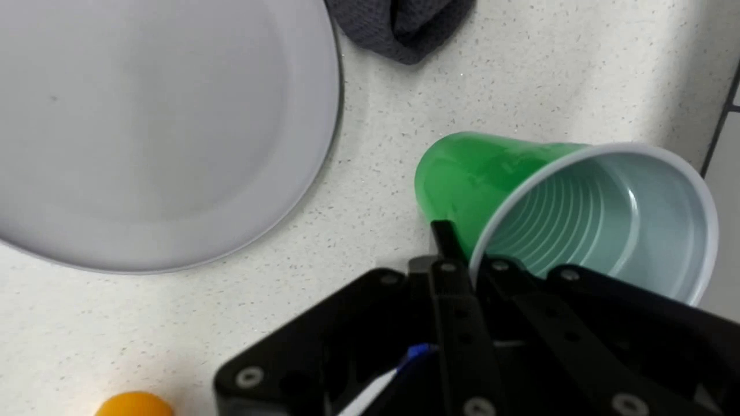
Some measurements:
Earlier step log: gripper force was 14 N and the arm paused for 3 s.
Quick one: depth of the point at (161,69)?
10.5 inches.
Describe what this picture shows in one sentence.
A black gripper is at the rim of a green cup with a pale inside, over a speckled white surface with a grey plate, a dark grey cloth and part of an orange object.
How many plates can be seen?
One plate
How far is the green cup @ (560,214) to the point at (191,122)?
9.2 inches.
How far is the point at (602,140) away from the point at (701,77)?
3.9 inches.
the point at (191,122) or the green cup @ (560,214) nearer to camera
The green cup @ (560,214).
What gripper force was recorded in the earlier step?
The gripper force recorded was 14 N.
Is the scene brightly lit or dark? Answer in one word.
Bright
